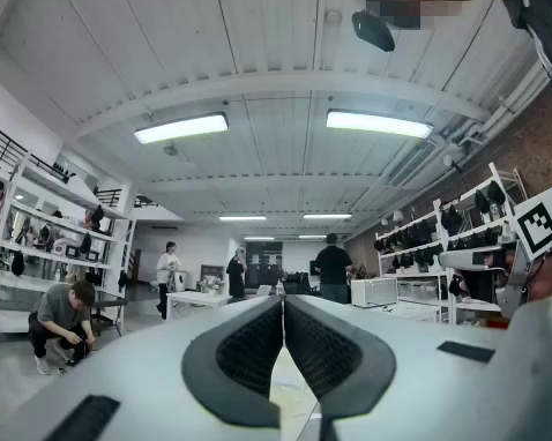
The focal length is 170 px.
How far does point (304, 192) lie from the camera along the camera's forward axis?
3845 millimetres

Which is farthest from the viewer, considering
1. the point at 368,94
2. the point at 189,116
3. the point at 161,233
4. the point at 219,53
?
the point at 161,233

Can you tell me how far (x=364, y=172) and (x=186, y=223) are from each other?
503.0 centimetres

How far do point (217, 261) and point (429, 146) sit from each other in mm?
5448

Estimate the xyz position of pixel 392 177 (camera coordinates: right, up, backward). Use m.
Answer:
(2.193, 0.801, -2.857)

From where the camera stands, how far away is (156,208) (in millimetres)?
4754

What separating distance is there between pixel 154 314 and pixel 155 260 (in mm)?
2196

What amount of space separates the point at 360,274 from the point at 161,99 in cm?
471.4

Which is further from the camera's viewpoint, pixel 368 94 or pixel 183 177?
pixel 183 177

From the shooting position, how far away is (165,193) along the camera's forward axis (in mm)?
3782

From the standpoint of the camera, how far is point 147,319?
2759mm

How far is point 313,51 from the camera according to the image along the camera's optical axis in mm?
1103

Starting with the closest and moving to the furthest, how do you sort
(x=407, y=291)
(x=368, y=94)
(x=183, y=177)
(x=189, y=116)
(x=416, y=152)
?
(x=368, y=94), (x=189, y=116), (x=416, y=152), (x=407, y=291), (x=183, y=177)

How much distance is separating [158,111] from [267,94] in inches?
53.72

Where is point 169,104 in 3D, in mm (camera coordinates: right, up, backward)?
(-1109, 1176, -1417)

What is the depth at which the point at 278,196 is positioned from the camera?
4.086m

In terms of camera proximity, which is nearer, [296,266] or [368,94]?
[368,94]

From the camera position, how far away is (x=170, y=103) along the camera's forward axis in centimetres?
141.0

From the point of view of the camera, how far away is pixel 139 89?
1339mm

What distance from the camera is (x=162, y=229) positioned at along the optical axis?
4.979m

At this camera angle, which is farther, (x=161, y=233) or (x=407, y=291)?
(x=161, y=233)

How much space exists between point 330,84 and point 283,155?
1.387m

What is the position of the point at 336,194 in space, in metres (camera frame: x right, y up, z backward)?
(1.424, 0.605, -3.926)
